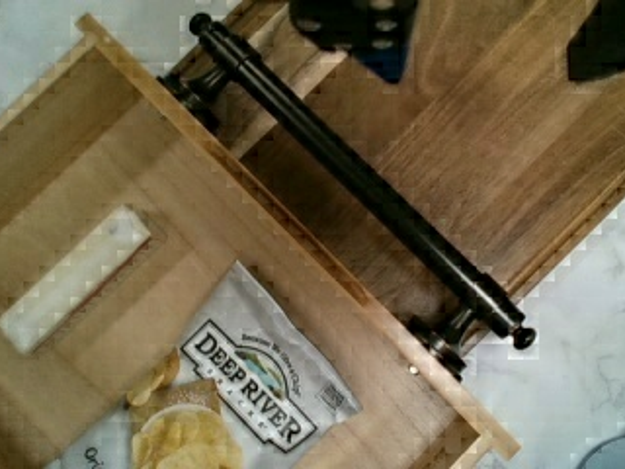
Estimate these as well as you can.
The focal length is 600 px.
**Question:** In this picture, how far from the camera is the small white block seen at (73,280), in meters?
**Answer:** approx. 0.396m

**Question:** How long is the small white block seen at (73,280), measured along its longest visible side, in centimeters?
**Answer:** approx. 11.3cm

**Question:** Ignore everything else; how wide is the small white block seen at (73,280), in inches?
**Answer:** approx. 1.2in

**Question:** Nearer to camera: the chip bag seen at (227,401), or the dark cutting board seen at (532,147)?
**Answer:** the chip bag

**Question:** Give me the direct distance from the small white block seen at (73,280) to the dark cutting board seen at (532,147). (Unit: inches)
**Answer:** approx. 13.1in

